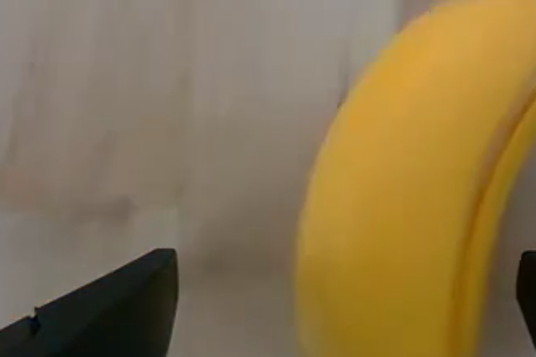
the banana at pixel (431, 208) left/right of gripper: Right.
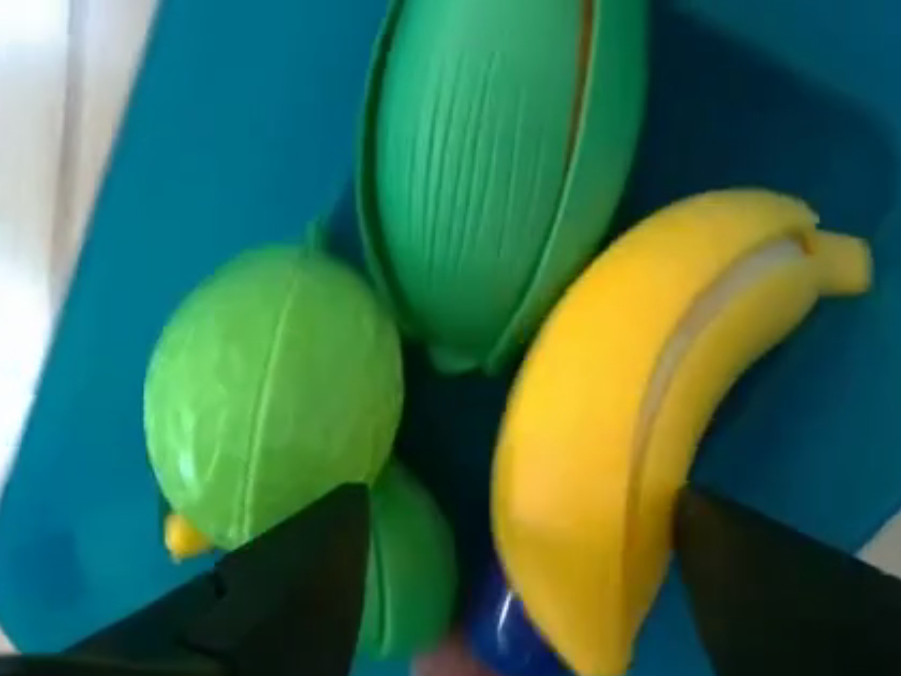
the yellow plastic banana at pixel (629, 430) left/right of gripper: Right.
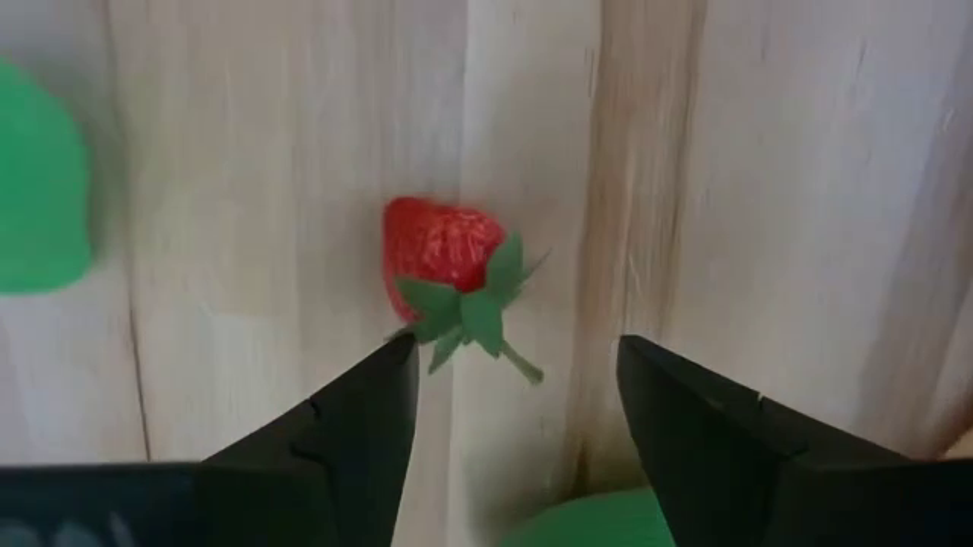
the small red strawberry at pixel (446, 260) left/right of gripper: Left.
